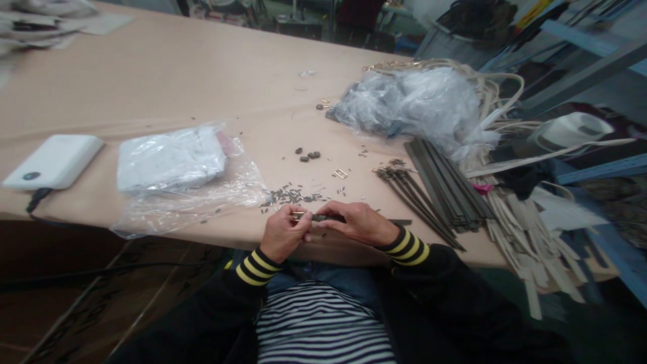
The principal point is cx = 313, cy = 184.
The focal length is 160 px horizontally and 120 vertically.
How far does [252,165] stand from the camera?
0.352 metres

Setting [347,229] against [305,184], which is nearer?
[347,229]

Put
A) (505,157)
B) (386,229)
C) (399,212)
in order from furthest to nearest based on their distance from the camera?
(505,157) → (399,212) → (386,229)

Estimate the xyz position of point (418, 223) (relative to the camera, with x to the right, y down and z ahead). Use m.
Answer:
(0.214, 0.106, 0.327)

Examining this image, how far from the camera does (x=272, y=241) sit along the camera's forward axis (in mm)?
221

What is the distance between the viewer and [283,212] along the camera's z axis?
244 mm

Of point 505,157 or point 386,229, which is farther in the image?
point 505,157

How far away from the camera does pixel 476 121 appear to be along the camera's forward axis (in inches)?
15.53

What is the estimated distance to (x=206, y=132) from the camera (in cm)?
33.3

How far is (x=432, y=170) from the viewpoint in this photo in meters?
0.389

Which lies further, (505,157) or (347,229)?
(505,157)

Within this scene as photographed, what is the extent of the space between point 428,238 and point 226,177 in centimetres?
43.6

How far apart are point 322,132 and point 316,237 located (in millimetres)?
355

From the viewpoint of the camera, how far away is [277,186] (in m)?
0.334

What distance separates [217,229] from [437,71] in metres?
0.833

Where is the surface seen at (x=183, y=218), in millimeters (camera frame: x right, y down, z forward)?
(-229, 78, 282)

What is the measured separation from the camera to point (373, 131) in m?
0.451

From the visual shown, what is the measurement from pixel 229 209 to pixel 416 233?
36.8 centimetres

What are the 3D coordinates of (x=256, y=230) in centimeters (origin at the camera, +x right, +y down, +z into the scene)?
(-10.5, 11.2, 29.2)

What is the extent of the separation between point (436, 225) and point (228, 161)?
47.2 centimetres

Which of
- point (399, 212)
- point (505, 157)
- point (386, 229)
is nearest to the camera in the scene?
point (386, 229)

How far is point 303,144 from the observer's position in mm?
411

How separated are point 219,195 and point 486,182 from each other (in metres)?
0.568
